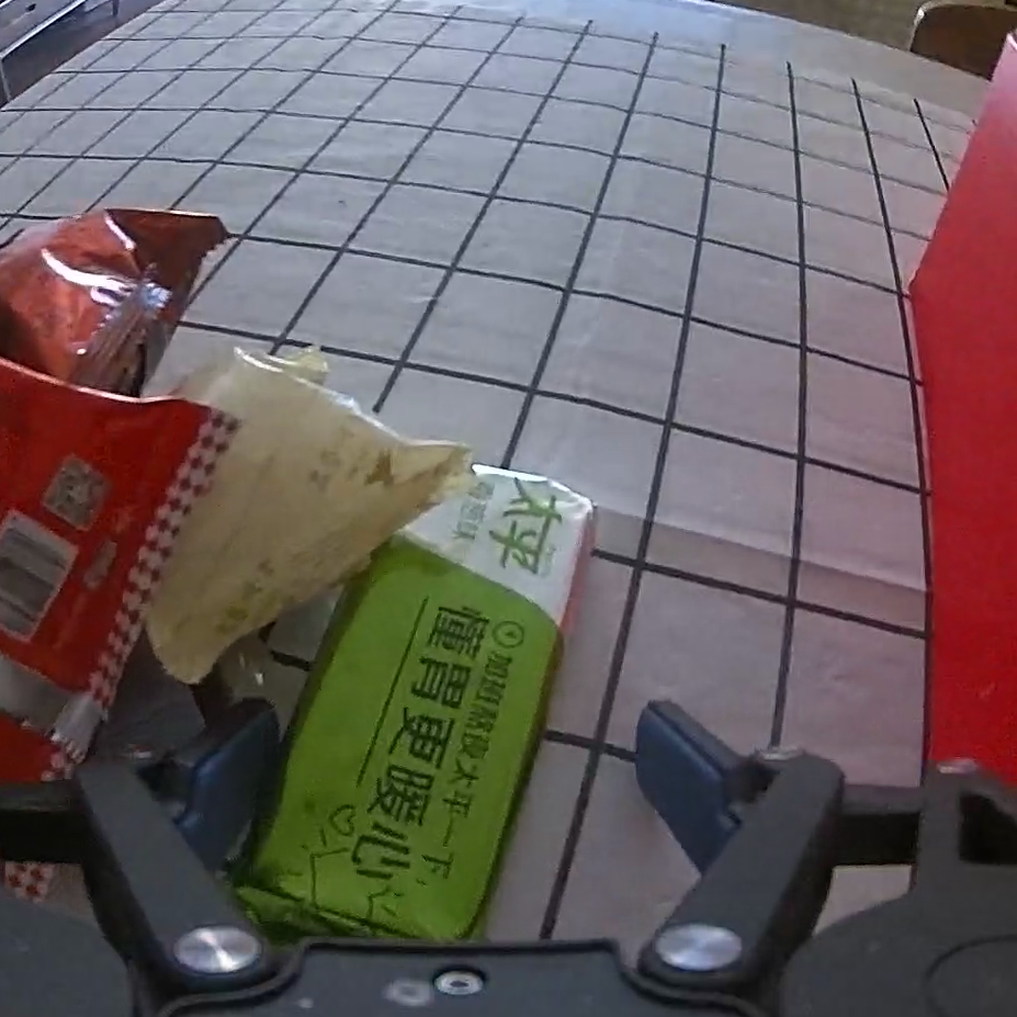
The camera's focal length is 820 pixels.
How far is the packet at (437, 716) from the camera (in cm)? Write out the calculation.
Physical span ≈ 4.4 cm
Edge pixels: (311, 675), (533, 748)
Apparent span = √((533 - 311)² + (748 - 675)²) = 234 px
Depth = focal length · physical span / apparent span = 820 · 4.4 / 234 = 15.4 cm
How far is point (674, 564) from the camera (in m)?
0.193
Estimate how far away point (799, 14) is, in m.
1.430
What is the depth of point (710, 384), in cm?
22.9
